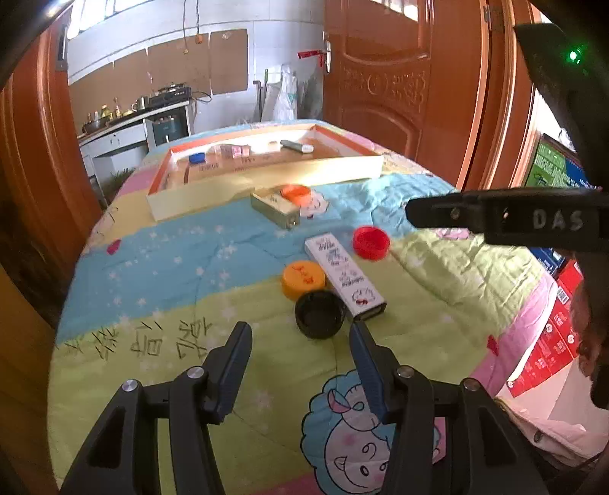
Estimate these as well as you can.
[request] If a spotlight sweeping sideways lit the black cap near (320, 310) first and then the blue cap near (195, 158), which way was it moving, right or left?
[reply] left
[request] Using a camera frame where z increases straight out from the lens, is the z value of the orange cap near (301, 277) larger than that of the blue cap near (195, 158)?
[reply] no
[request] If someone meant to list the red cap near (371, 243) and the blue cap near (195, 158) from left to right but mistakenly went right to left, which would they name first, the red cap near (371, 243) or the blue cap near (195, 158)?
[reply] the red cap
[request] If this scene were split into depth-ordered layers for compositing, would the layer for the blue cap near (195, 158) sit above the layer for the red cap near (371, 243)?
[reply] no
